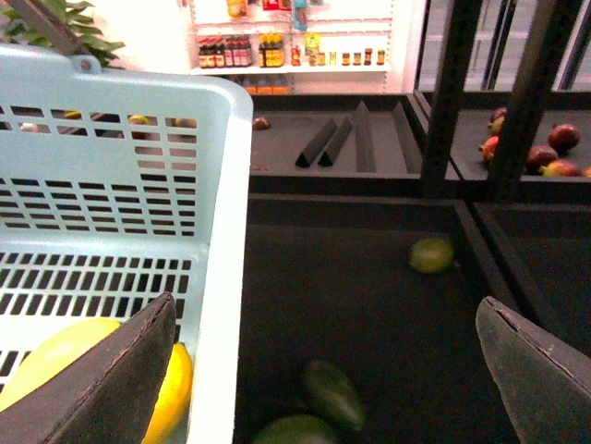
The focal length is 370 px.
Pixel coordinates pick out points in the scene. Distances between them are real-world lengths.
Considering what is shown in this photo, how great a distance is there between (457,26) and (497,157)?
27.9 centimetres

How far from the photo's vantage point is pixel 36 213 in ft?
1.16

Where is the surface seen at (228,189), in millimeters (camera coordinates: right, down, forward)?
(-41, -23, 224)

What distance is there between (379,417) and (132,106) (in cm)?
43.9

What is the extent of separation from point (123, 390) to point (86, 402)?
0.01 m

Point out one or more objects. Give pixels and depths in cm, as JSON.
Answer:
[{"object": "yellow-green fruit", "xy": [432, 255], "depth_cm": 69.2}]

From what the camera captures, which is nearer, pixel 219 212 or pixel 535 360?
pixel 535 360

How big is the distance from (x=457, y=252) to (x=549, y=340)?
0.70 metres

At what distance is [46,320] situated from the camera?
1.122 ft

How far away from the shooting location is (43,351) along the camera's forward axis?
268 mm

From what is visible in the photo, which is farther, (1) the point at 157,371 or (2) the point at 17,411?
(1) the point at 157,371

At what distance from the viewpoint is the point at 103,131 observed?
30.8 cm

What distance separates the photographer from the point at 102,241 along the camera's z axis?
38.9 centimetres

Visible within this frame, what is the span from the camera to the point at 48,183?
0.34m

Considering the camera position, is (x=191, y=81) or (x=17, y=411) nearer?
(x=17, y=411)

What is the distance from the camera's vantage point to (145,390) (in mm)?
83

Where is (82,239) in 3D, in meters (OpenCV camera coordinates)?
(-0.226, 0.013, 0.387)

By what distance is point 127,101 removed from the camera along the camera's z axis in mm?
284
